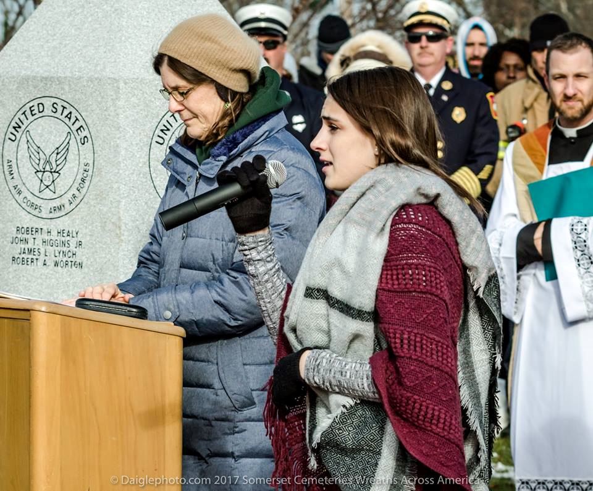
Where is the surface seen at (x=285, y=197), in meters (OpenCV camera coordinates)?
(-0.04, -0.17, 6.69)

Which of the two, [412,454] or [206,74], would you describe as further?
[206,74]

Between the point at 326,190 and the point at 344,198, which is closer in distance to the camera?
the point at 344,198

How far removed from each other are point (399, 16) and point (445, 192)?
20059 mm

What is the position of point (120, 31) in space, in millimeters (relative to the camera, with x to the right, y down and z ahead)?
(-821, -997, 8896)

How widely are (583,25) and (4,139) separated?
3090 centimetres

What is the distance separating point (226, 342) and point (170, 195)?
74 cm

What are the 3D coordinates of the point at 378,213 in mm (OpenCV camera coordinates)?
(221, -87, 5103)

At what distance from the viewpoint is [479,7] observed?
33.9m

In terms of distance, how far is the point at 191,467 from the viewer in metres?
6.89

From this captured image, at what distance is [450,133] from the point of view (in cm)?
1221

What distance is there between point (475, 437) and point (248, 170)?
3.25 feet

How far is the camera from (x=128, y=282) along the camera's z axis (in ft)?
23.5

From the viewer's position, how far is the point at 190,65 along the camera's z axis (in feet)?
22.4

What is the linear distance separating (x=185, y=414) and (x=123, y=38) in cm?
261

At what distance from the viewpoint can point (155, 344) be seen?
5.73 m

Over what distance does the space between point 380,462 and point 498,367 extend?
1.99 feet

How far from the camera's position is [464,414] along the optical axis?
5.32m

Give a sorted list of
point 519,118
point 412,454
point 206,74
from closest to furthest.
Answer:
point 412,454
point 206,74
point 519,118

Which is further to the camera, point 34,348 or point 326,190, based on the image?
point 326,190

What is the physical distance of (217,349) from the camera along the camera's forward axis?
22.1 feet

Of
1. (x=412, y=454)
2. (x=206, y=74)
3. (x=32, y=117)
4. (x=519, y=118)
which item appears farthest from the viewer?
(x=519, y=118)

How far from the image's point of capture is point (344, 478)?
5152 mm
